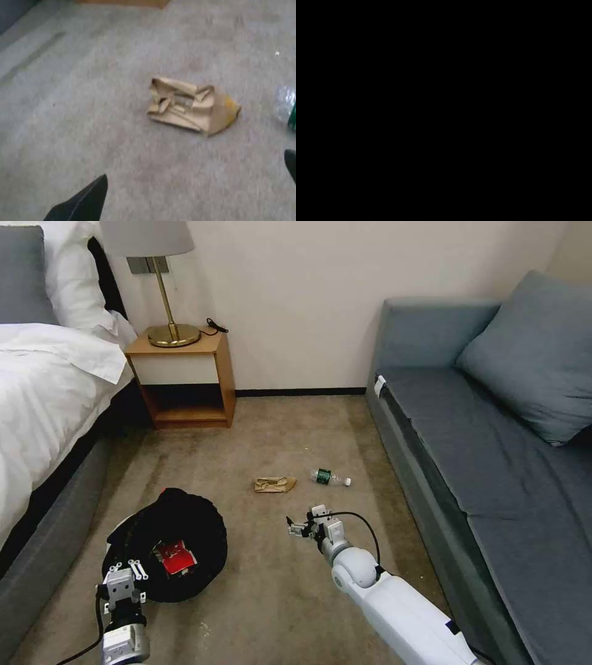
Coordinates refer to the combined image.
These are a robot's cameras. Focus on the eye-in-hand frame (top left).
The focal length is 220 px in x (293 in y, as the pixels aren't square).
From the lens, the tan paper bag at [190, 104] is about 0.409 meters away.
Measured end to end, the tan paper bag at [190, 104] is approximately 0.165 meters.
